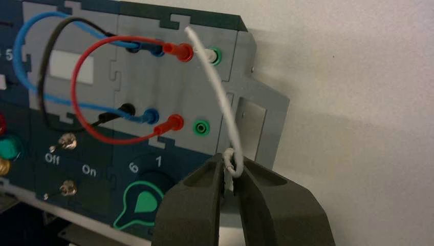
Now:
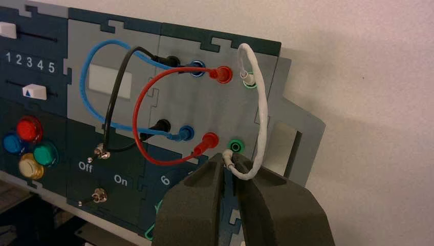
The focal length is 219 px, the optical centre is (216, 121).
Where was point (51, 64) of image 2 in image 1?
[8, 51]
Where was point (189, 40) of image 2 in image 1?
[148, 18]
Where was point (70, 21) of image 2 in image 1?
[24, 3]
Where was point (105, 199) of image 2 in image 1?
[75, 191]
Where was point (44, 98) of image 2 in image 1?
[3, 87]
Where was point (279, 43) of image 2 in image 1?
[238, 17]
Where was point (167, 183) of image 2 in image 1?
[135, 170]
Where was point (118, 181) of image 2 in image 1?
[86, 171]
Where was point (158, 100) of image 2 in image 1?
[121, 84]
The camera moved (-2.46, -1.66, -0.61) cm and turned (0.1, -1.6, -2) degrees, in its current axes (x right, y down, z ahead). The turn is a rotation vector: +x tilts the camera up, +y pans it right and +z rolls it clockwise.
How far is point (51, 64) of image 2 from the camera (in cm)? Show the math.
Same point in image 1: (8, 51)
Lens distortion: small
With the camera's turn undone = (8, 51) rotated by (-0.1, 1.6, 2) degrees = (22, 46)
Parallax in x = 22 − 51 = -29 px
Pixels from centre = 22 − 216 = -194 px
Depth = (focal length × move right − pixels from centre × move ahead) ÷ parallax = (219 × (-2.46) − (-194) × (-0.61)) ÷ (-29) = (-538.74 − 118.34) ÷ (-29) = -657.08 ÷ (-29) = 22.7 cm
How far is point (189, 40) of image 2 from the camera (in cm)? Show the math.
Same point in image 1: (148, 18)
Lens distortion: small
With the camera's turn undone = (148, 18) rotated by (-0.1, 1.6, 2) degrees = (158, 17)
Parallax in x = 158 − 189 = -31 px
Pixels from centre = 158 − 216 = -58 px
Depth = (focal length × move right − pixels from centre × move ahead) ÷ parallax = (219 × (-2.46) − (-58) × (-0.61)) ÷ (-31) = (-538.74 − 35.38) ÷ (-31) = -574.12 ÷ (-31) = 18.5 cm
